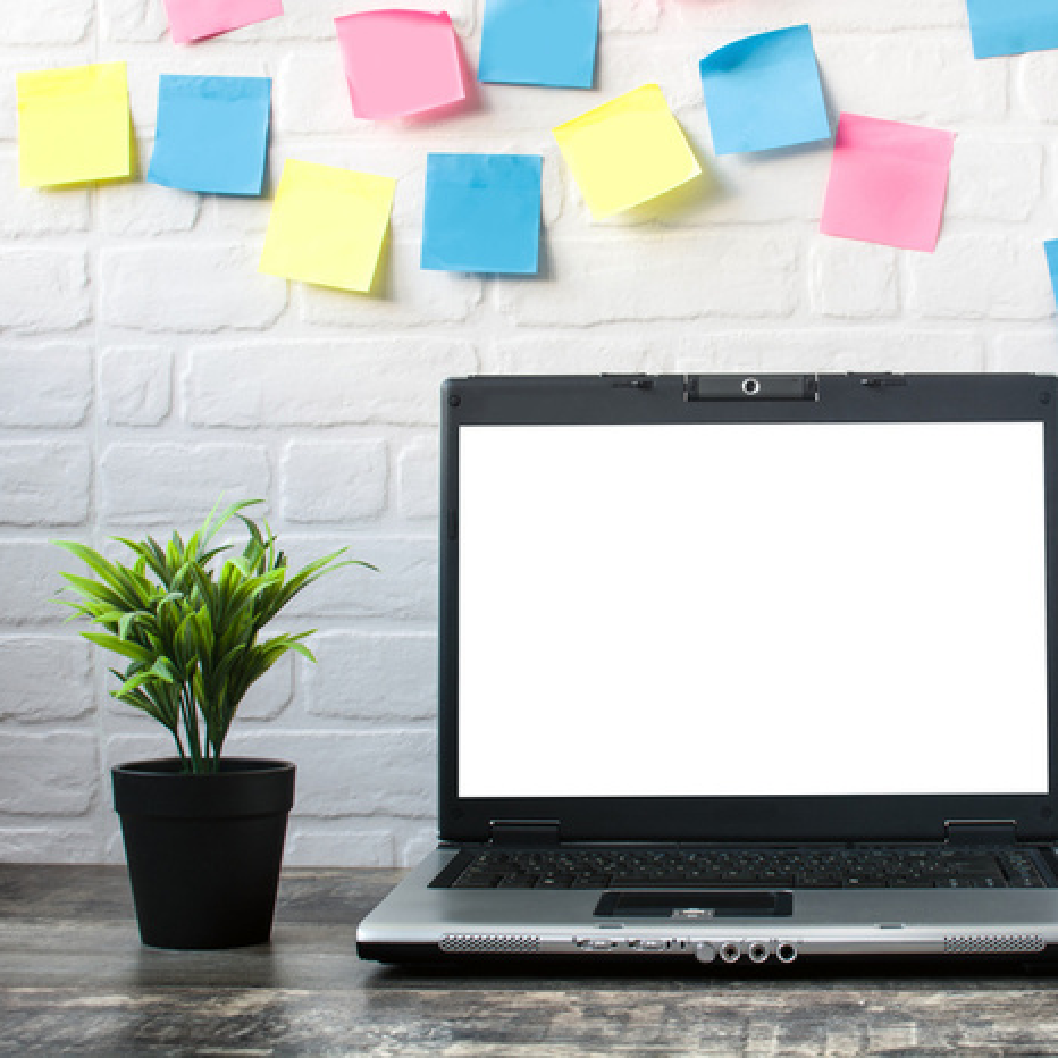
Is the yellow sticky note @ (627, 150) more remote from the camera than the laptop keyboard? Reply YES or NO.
YES
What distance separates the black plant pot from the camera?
1.076 m
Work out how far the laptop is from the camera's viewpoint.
1.176 m
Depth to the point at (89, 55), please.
1.346 m
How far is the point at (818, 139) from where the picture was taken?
1.324 m
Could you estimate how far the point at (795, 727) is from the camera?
1.173 m
